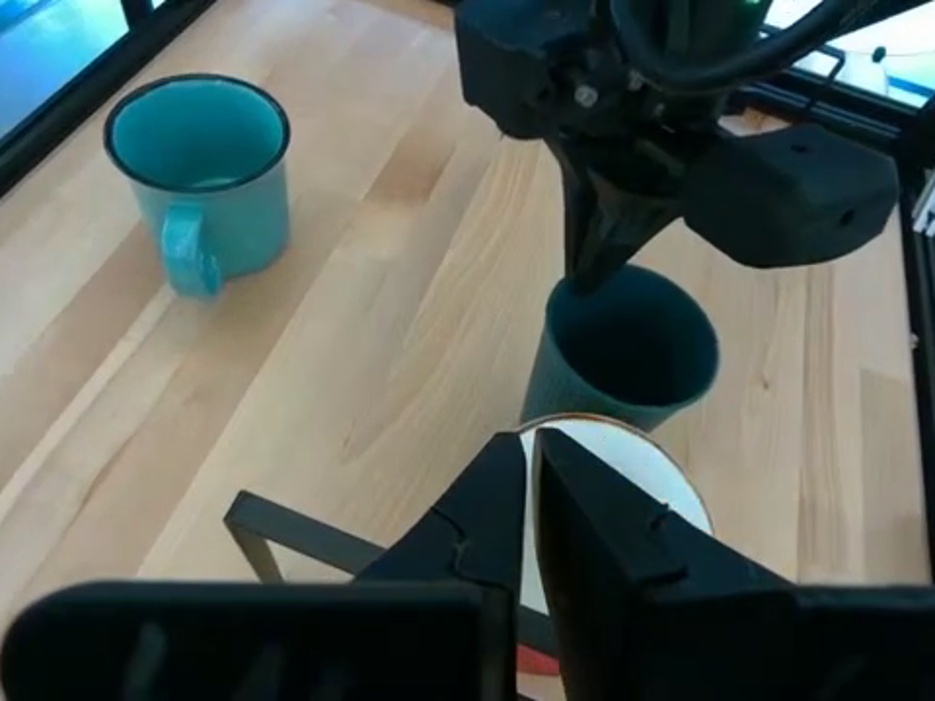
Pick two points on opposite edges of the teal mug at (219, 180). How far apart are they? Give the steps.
True size ≈ 13.9 cm
Edges: (170, 78), (261, 267)
Size in the image = √((261 - 170)² + (267 - 78)²) = 210 px
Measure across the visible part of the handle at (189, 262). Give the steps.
True size ≈ 5.9 cm
Edges: (173, 206), (200, 297)
Size in the image = √((200 - 173)² + (297 - 206)²) = 95 px
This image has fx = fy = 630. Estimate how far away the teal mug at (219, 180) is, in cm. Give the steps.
Depth = focal length × true size / size in the image = 630 × 13.9 / 210 = 41.7 cm
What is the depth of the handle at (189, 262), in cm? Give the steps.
Depth = focal length × true size / size in the image = 630 × 5.9 / 95 = 39.1 cm
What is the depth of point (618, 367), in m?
0.342
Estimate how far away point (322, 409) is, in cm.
41.8
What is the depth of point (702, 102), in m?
0.228
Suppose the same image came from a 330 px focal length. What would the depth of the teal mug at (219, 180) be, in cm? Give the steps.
Depth = focal length × true size / size in the image = 330 × 13.9 / 210 = 21.8 cm
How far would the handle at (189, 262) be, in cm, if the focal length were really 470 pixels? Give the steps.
Depth = focal length × true size / size in the image = 470 × 5.9 / 95 = 29.2 cm
